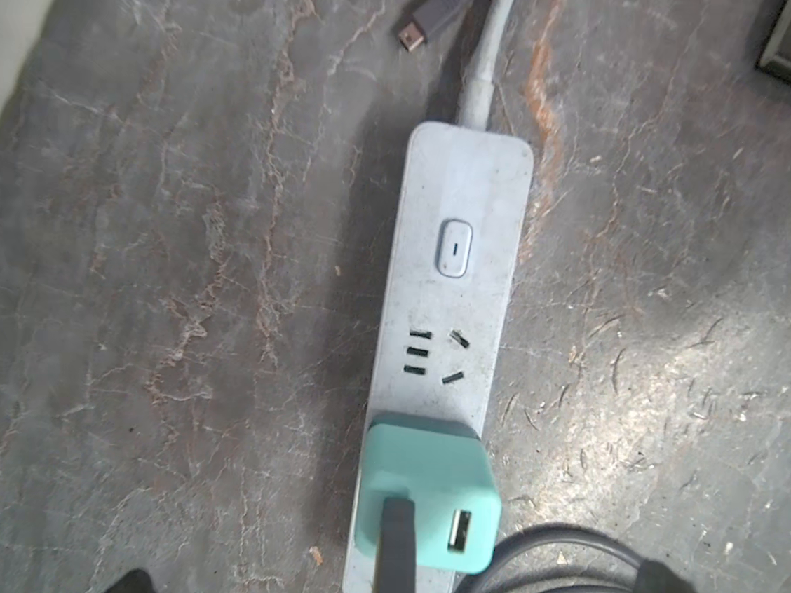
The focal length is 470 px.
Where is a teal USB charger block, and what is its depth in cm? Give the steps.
Position in the image: (423, 461)
Edges: (360, 484), (501, 504)
Apparent size = sqrt((501 - 360)^2 + (504 - 484)^2) = 142 px
Actual size: about 4.0 cm
Distance from the camera = focal length * actual size / apparent size = 470 * 4.0 / 142 = 13.2 cm
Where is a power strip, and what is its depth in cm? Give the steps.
Position in the image: (470, 169)
Edges: (388, 273), (509, 293)
Apparent size = sqrt((509 - 388)^2 + (293 - 273)^2) = 123 px
Actual size: about 4.3 cm
Distance from the camera = focal length * actual size / apparent size = 470 * 4.3 / 123 = 16.4 cm
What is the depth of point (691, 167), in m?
0.19
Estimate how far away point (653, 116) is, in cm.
18.4
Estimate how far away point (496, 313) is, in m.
0.17
